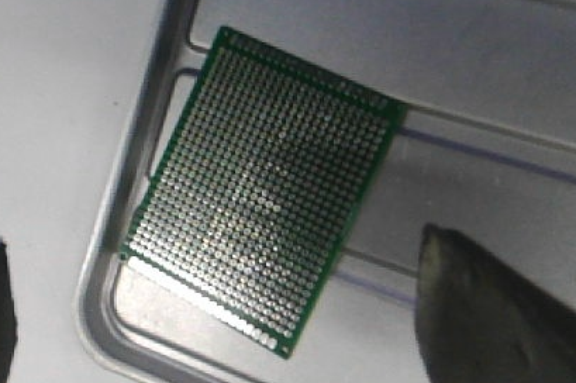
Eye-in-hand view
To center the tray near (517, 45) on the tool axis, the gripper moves 0.079 m to the right and 0.022 m up.
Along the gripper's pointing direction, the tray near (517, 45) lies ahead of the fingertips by 0.072 m.
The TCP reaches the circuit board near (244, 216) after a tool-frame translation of 0.010 m to the right, 0.028 m down and 0.073 m forward.
